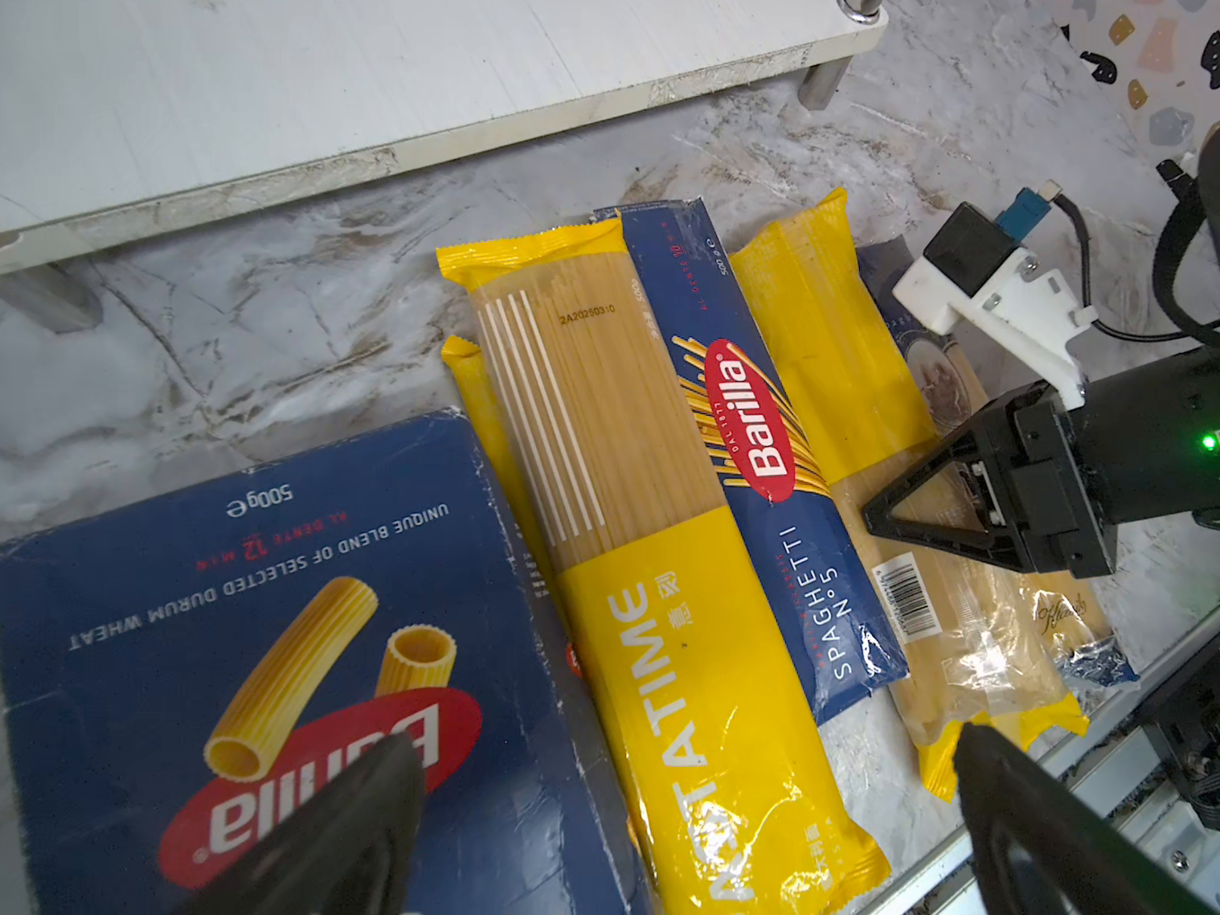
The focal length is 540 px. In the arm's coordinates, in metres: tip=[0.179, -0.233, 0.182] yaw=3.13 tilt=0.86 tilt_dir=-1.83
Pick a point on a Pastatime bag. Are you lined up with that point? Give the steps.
Pastatime bag: at (663, 619)
Spot straight below the gripper: (603, 710)
Offset right in the picture ≈ 0.022 m
Offset up in the picture ≈ 0.030 m
Picture right, in the arm's axes = (cos(yaw), sin(yaw)) = (cos(3.13), sin(3.13)) = (-1.000, 0.012)
Picture up, in the arm's axes = (-sin(yaw), cos(yaw)) = (-0.012, -1.000)
Move = offset right * picture right + offset up * picture up = 0.022 * (-1.000, 0.012) + 0.030 * (-0.012, -1.000) = (-0.022, -0.030) m
New position = tip + move = (0.179, -0.233) + (-0.022, -0.030) = (0.157, -0.263) m
Length of the move = sqrt((-0.022)^2 + (-0.030)^2) = 0.037 m
Lined up (within 0.02 m)? 0.037 >= 0.02, so no
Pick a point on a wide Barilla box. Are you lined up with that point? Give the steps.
Wide Barilla box: at (263, 619)
Spot straight below the gripper: (603, 710)
Offset right in the picture ≈ -0.110 m
Offset up in the picture ≈ 0.028 m
Picture right, in the arm's axes = (cos(yaw), sin(yaw)) = (cos(3.13), sin(3.13)) = (-1.000, 0.012)
Picture up, in the arm's axes = (-sin(yaw), cos(yaw)) = (-0.012, -1.000)
Move = offset right * picture right + offset up * picture up = -0.110 * (-1.000, 0.012) + 0.028 * (-0.012, -1.000) = (0.110, -0.029) m
New position = tip + move = (0.179, -0.233) + (0.110, -0.029) = (0.289, -0.262) m
Length of the move = sqrt(0.110^2 + (-0.029)^2) = 0.114 m
Lined up (within 0.02 m)? 0.114 >= 0.02, so no
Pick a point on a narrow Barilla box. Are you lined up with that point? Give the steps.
Narrow Barilla box: at (756, 467)
Spot straight below the gripper: (603, 710)
Offset right in the picture ≈ 0.070 m
Offset up in the picture ≈ 0.099 m
Picture right, in the arm's axes = (cos(yaw), sin(yaw)) = (cos(3.13), sin(3.13)) = (-1.000, 0.012)
Picture up, in the arm's axes = (-sin(yaw), cos(yaw)) = (-0.012, -1.000)
Move = offset right * picture right + offset up * picture up = 0.070 * (-1.000, 0.012) + 0.099 * (-0.012, -1.000) = (-0.071, -0.098) m
New position = tip + move = (0.179, -0.233) + (-0.071, -0.098) = (0.108, -0.331) m
Length of the move = sqrt((-0.071)^2 + (-0.098)^2) = 0.121 m
Lined up (within 0.02 m)? 0.121 >= 0.02, so no
